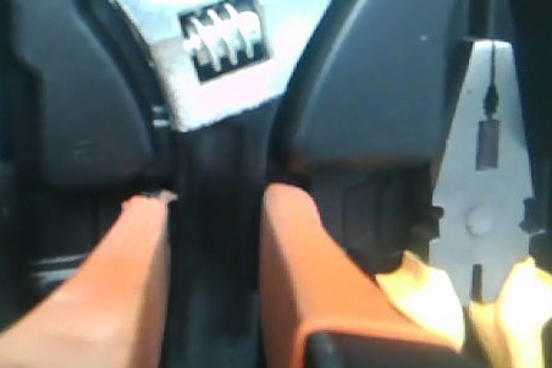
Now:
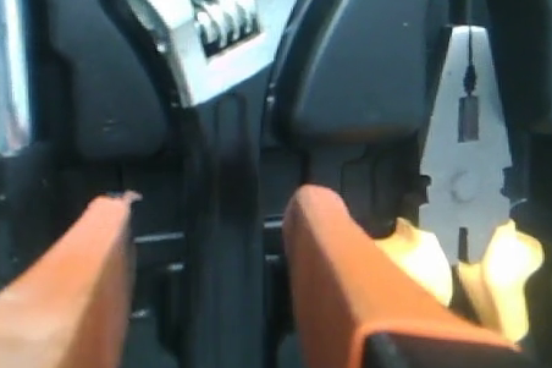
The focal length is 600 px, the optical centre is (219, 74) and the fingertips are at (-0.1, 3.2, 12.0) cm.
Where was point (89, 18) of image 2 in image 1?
[60, 23]
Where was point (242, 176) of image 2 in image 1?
[236, 210]
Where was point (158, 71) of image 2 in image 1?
[141, 86]
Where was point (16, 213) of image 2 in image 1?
out of view
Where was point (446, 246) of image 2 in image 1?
[458, 284]
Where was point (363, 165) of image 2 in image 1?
[368, 193]
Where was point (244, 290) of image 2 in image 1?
[236, 335]
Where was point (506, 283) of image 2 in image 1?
[521, 325]
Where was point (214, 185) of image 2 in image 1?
[204, 217]
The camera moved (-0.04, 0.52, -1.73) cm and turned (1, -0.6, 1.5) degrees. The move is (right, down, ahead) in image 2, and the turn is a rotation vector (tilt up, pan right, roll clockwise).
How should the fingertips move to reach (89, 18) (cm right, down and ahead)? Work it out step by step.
Match in image 1: (60, 23)
Lens distortion: small
Corrected for the turn = (60, 23) rotated by (-1, 0.6, -1.5) degrees = (66, 38)
Disparity in x = 66 − 89 = -23 px
Pixels from centre = 66 − 219 = -153 px
Depth = (focal length × move right − pixels from centre × move ahead) ÷ disparity = (600 × (-0.04) − (-153) × (-1.73)) ÷ (-23) = (-24 − 264.69) ÷ (-23) = -288.69 ÷ (-23) = 12.6 cm
Right of the camera = (x − centre x) × depth ÷ focal length = (89 − 219) × 12.6 ÷ 600 = -2.7 cm
Down from the camera = (y − centre y) × depth ÷ focal length = (18 − 74) × 12.6 ÷ 600 = -1.2 cm
From the fingertips = (right, down, depth) − fingertips = (-2.7, -1.2, 12.6) − (-0.1, 3.2, 12.0) = (-2.6, -4.4, 0.6) cm
Is that point where the fingertips would close? no
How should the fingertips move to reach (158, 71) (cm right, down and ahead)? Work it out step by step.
Match in image 1: (141, 86)
Lens distortion: small
Corrected for the turn = (141, 86) rotated by (-1, 0.6, -1.5) degrees = (148, 98)
Disparity in y = 98 − 71 = 27 px
Pixels from centre = 98 − 74 = 24 px
Depth = (focal length × move down − pixels from centre × move ahead) ÷ disparity = (600 × 0.52 − 24 × (-1.73)) ÷ 27 = (312 − (-41.52)) ÷ 27 = 353.52 ÷ 27 = 13.1 cm
Right of the camera = (x − centre x) × depth ÷ focal length = (158 − 219) × 13.1 ÷ 600 = -1.3 cm
Down from the camera = (y − centre y) × depth ÷ focal length = (71 − 74) × 13.1 ÷ 600 = -0.1 cm
From the fingertips = (right, down, depth) − fingertips = (-1.3, -0.1, 13.1) − (-0.1, 3.2, 12.0) = (-1.2, -3.3, 1.1) cm
Is that point where the fingertips would close? no
